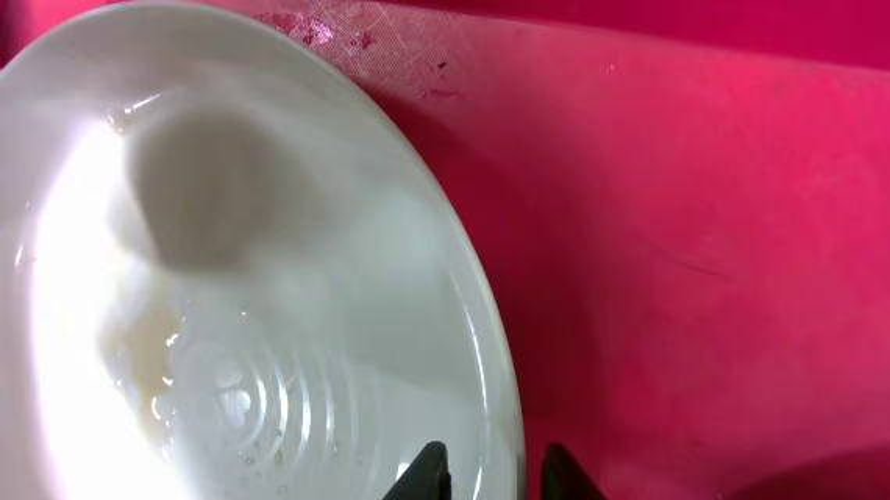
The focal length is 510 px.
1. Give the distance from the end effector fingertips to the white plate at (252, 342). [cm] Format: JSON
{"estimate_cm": 7.5}
